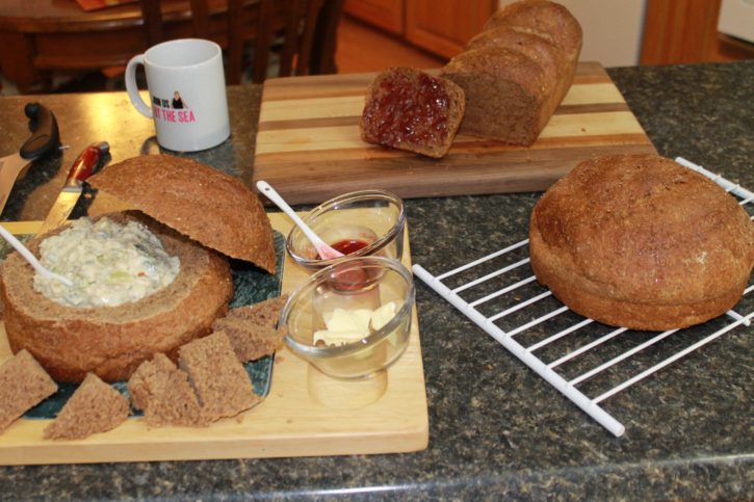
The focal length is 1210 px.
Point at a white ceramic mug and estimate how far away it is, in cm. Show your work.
Pixel: (183, 94)
Edge pixels: (164, 42), (204, 149)
Size in the image = sqrt((204 - 164)^2 + (149 - 42)^2) = 114 px
True size: about 11.4 cm
Distance = focal length * true size / size in the image = 1210 * 11.4 / 114 = 121.0 cm
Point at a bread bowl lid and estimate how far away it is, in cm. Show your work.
Pixel: (195, 203)
Edge pixels: (109, 165), (271, 240)
Size in the image = sqrt((271 - 109)^2 + (240 - 165)^2) = 179 px
True size: about 14.2 cm
Distance = focal length * true size / size in the image = 1210 * 14.2 / 179 = 96.0 cm
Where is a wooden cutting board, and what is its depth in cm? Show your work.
Pixel: (472, 165)
Edge pixels: (257, 147), (647, 137)
Size in the image = sqrt((647 - 257)^2 + (147 - 137)^2) = 390 px
True size: about 38.2 cm
Distance = focal length * true size / size in the image = 1210 * 38.2 / 390 = 118.5 cm
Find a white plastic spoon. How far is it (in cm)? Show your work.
Pixel: (299, 222)
Edge pixels: (258, 181), (333, 257)
Size in the image = sqrt((333 - 258)^2 + (257 - 181)^2) = 107 px
True size: about 9.1 cm
Distance = focal length * true size / size in the image = 1210 * 9.1 / 107 = 102.9 cm
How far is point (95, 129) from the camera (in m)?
1.287
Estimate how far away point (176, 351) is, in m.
0.930
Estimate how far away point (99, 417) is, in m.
0.881
